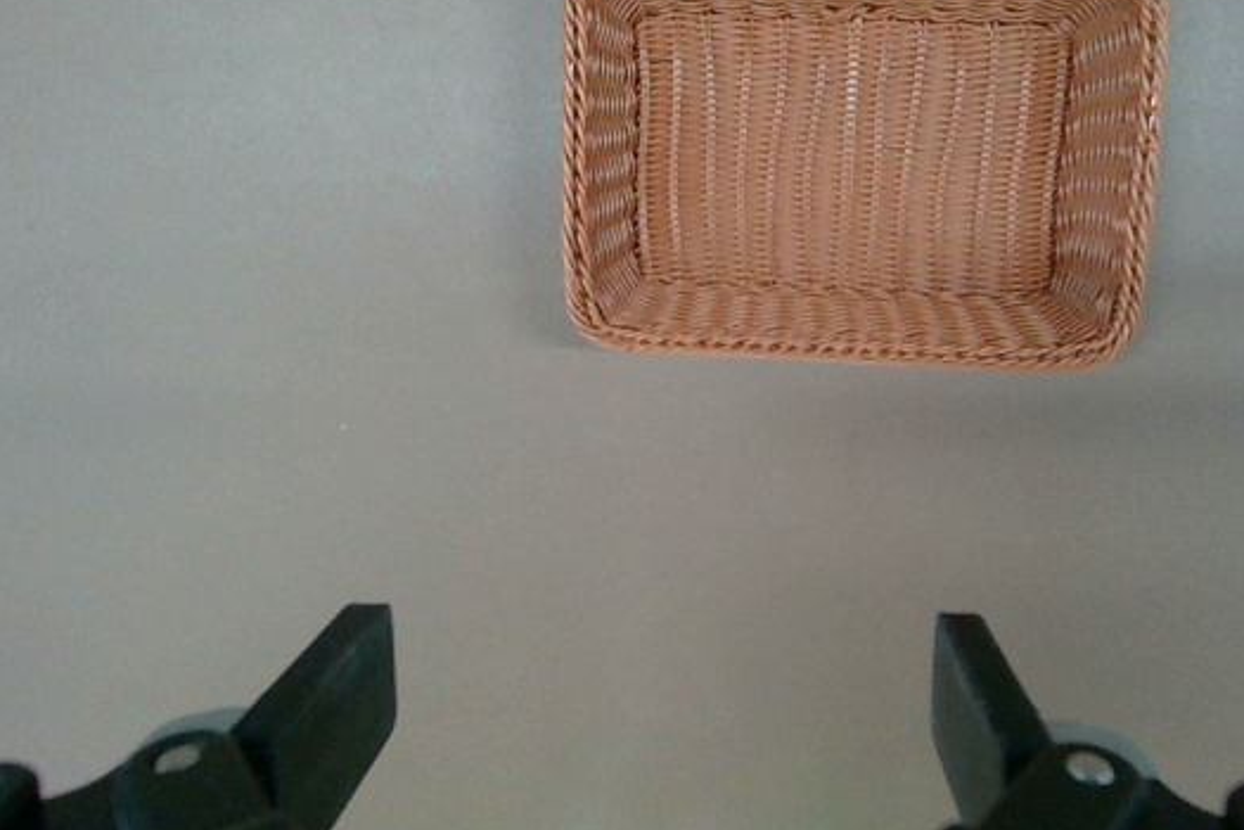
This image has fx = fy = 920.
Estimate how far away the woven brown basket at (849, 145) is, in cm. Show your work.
Physical size ≈ 34.2 cm
Opposite edges: (568, 134), (1157, 160)
Size in pixels = √((1157 - 568)² + (160 - 134)²) = 590 px
Distance from the camera = focal length · physical size / size in pixels = 920 · 34.2 / 590 = 53.3 cm
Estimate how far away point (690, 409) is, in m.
0.626
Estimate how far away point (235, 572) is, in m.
0.650
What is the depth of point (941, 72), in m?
0.582
